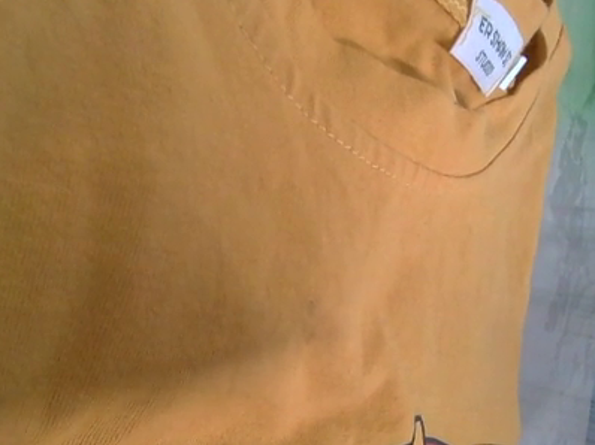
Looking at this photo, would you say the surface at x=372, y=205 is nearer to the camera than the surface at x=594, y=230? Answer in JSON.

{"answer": true}

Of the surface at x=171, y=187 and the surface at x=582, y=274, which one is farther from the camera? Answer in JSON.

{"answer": "surface at x=582, y=274"}

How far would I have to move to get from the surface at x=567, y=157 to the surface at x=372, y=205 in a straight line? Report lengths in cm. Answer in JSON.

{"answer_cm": 28.4}

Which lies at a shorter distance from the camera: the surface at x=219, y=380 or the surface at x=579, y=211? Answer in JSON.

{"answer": "surface at x=219, y=380"}

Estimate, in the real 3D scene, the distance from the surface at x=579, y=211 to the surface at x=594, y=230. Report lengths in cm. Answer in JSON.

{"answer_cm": 6.3}

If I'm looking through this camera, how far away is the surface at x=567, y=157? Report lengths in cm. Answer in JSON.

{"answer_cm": 39.0}

